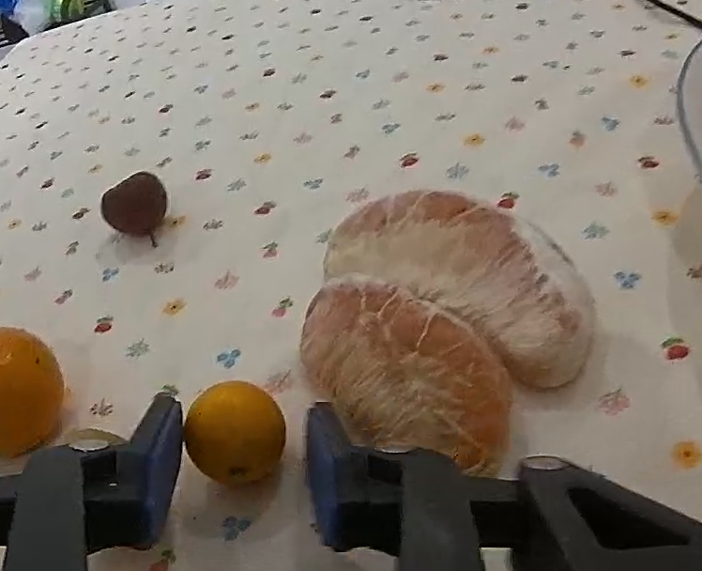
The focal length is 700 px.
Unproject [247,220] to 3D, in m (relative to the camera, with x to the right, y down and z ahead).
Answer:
(-0.037, -0.024, 0.250)

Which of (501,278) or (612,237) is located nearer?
(501,278)

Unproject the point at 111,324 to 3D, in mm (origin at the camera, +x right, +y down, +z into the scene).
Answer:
(-79, 13, 222)

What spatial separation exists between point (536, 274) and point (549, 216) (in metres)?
0.042

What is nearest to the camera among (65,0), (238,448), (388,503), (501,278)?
(388,503)

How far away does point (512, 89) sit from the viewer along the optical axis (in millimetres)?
278

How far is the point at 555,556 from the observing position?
7.4cm

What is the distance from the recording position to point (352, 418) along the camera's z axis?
0.169m

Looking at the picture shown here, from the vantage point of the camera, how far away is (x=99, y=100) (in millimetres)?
375

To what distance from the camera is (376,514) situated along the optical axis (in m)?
0.096

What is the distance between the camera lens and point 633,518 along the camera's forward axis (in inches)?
3.11

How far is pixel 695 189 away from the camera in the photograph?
8.34 inches

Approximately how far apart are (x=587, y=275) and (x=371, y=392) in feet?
0.243

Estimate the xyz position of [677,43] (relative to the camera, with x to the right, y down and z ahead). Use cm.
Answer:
(15.1, -10.5, 27.9)

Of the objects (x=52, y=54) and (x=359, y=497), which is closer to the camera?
(x=359, y=497)

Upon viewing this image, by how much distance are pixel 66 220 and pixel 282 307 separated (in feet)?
0.416

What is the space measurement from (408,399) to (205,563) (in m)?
0.060

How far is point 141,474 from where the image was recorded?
3.87 inches

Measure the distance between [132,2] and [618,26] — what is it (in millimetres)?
1742

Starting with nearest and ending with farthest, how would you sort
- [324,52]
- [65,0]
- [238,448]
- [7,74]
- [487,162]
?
[238,448]
[487,162]
[324,52]
[7,74]
[65,0]

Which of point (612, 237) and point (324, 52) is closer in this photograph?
point (612, 237)

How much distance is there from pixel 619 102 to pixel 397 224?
0.118 m

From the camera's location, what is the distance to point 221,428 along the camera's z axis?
148 millimetres
